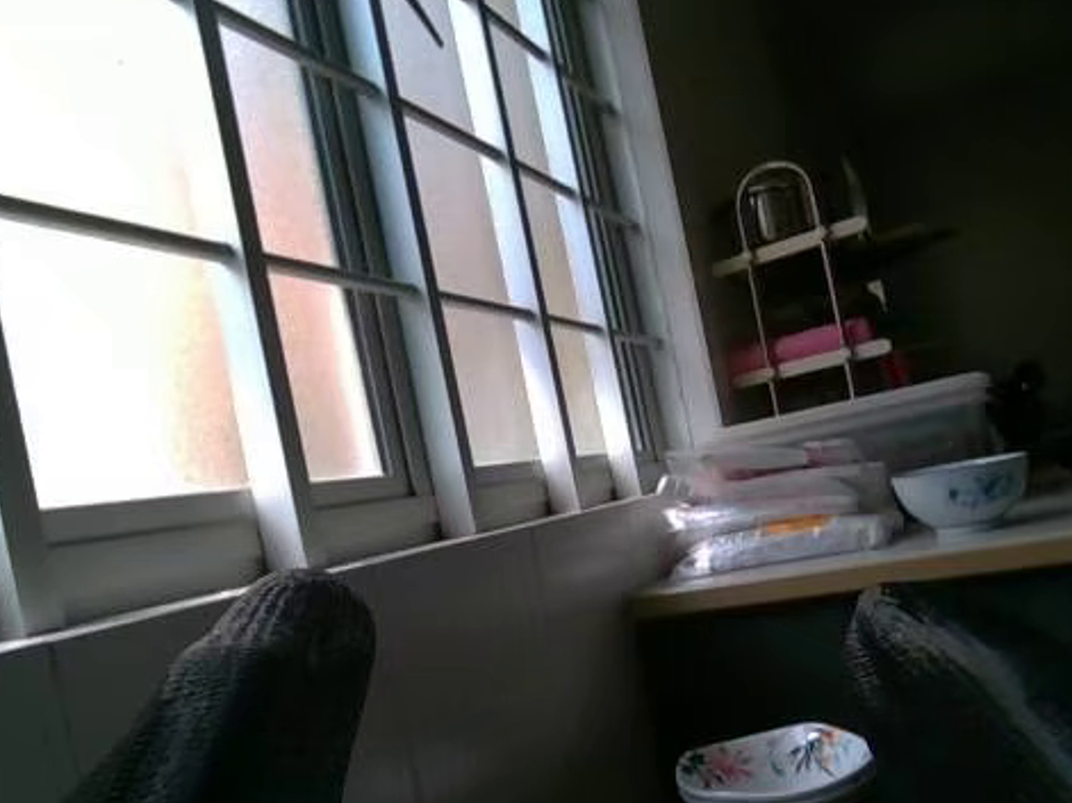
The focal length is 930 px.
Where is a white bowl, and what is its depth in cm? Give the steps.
Location: (961, 497)
Endpoints: (905, 506), (1024, 486)
Apparent size = √((1024 - 905)² + (506 - 486)²) = 121 px
True size ≈ 10.1 cm
Depth = focal length × true size / apparent size = 930 × 10.1 / 121 = 77.6 cm
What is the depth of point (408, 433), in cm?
75.7
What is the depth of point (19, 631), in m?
0.403
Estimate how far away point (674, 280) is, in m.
1.266
